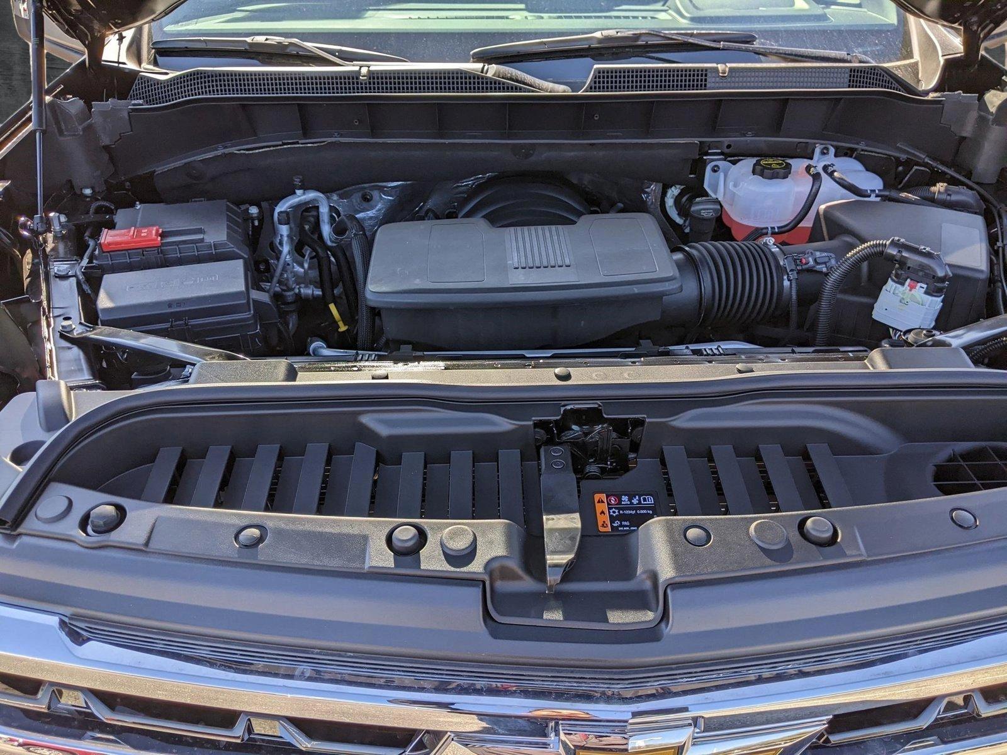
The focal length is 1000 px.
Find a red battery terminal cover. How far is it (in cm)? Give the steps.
Pixel: (130, 239)
Endpoints: (98, 243), (160, 236)
Span in the image = sqrt((160 - 98)**2 + (243 - 236)**2) = 62 px
Real span ~ 11.6 cm
Distance from the camera = focal length * real span / span in the image = 1000 * 11.6 / 62 = 187.1 cm
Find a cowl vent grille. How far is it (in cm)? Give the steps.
Pixel: (479, 82)
Endpoints: (135, 88), (902, 82)
Span in the image = sqrt((902 - 135)**2 + (88 - 82)**2) = 767 px
Real span ~ 150.7 cm
Distance from the camera = focal length * real span / span in the image = 1000 * 150.7 / 767 = 196.5 cm
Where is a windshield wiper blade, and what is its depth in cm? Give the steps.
Pixel: (652, 44)
Endpoints: (473, 50), (872, 63)
Span in the image = sqrt((872 - 473)**2 + (63 - 50)**2) = 399 px
Real span ~ 82.0 cm
Distance from the camera = focal length * real span / span in the image = 1000 * 82.0 / 399 = 205.5 cm
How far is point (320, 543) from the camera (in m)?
1.295
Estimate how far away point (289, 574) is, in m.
1.277
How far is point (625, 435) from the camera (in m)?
1.476
